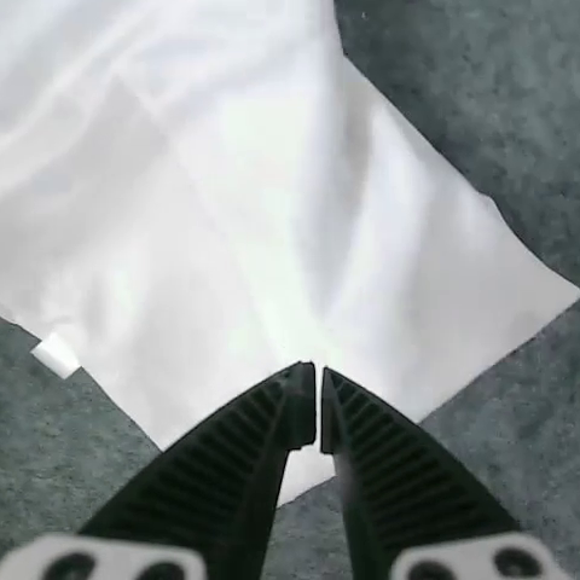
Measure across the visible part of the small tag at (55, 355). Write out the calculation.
Real size ≈ 1.6 cm
Endpoints: (42, 341), (72, 372)
Apparent size = √((72 − 42)² + (372 − 341)²) = 43 px
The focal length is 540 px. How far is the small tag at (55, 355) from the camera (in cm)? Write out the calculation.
Distance = focal length × real size ÷ apparent size = 540 × 1.6 ÷ 43 = 20.1 cm
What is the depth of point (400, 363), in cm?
20.7
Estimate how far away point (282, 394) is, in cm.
11.8
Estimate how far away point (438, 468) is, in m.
0.095
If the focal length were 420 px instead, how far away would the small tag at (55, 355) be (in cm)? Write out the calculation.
Distance = focal length × real size ÷ apparent size = 420 × 1.6 ÷ 43 = 15.6 cm
